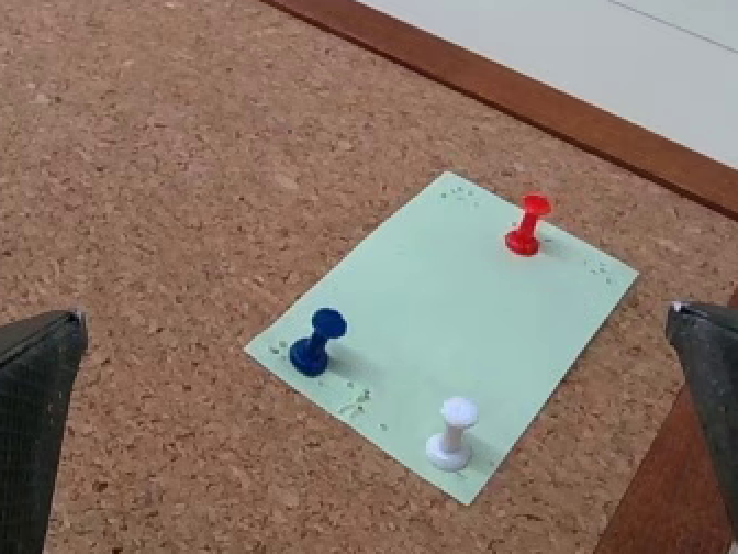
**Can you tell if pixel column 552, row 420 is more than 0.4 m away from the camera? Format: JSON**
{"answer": false}

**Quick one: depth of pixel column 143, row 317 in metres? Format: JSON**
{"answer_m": 0.166}

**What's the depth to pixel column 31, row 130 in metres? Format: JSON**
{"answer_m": 0.201}

